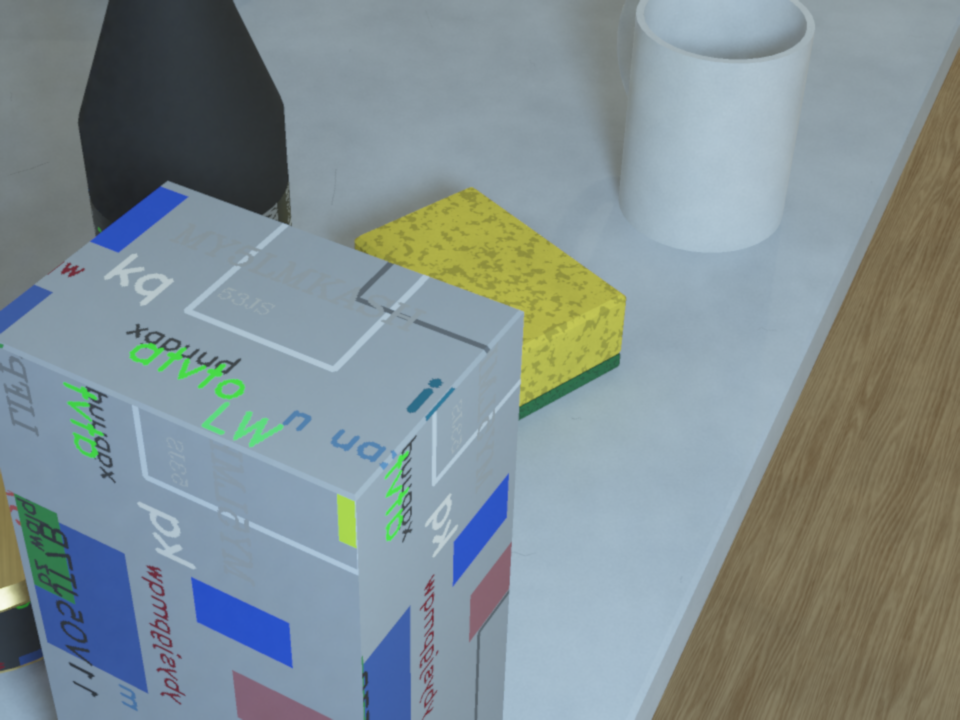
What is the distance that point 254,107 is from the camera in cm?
46.5

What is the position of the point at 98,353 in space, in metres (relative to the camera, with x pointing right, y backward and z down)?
(-0.080, -0.344, -0.001)

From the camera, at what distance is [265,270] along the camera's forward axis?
1.206ft

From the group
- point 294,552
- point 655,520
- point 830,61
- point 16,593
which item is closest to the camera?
point 294,552

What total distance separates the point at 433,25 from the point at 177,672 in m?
0.484

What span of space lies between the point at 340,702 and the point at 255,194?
0.174 metres

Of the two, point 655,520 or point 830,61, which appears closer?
point 655,520

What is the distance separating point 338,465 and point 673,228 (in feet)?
1.205

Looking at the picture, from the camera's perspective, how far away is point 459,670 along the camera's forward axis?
40.4 cm

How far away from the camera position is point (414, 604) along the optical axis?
1.184 ft

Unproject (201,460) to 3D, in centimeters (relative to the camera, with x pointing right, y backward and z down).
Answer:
(-5.6, -33.2, 2.0)

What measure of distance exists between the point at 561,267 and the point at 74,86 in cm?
28.1

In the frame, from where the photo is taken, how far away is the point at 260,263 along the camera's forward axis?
36.9cm

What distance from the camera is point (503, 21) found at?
811 mm

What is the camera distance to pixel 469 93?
0.758m

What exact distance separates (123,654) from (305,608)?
0.074 metres

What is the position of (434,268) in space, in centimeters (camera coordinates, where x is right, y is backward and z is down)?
(-1.7, -59.9, -3.3)

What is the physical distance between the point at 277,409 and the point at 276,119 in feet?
0.541

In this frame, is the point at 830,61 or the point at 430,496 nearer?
the point at 430,496

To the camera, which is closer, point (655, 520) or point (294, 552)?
point (294, 552)

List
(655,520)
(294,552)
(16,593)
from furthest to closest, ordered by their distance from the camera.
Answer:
(655,520)
(16,593)
(294,552)

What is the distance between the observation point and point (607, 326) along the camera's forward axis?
23.27 inches

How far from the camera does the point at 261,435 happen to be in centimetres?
32.6
